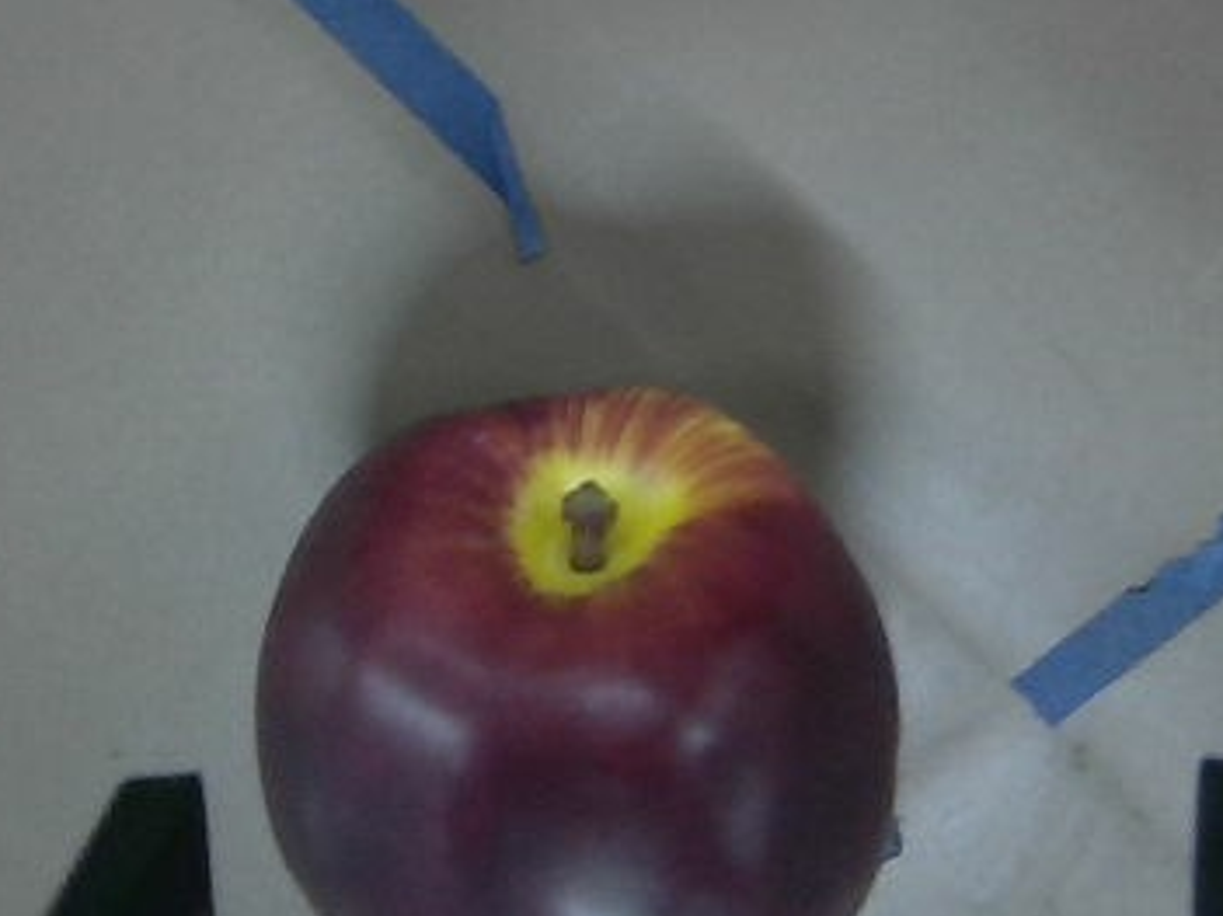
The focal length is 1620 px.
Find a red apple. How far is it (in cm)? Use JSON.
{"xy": [576, 698], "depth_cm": 16.8}
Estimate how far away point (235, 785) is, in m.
0.25
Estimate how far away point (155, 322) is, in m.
0.23
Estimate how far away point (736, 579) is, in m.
0.18
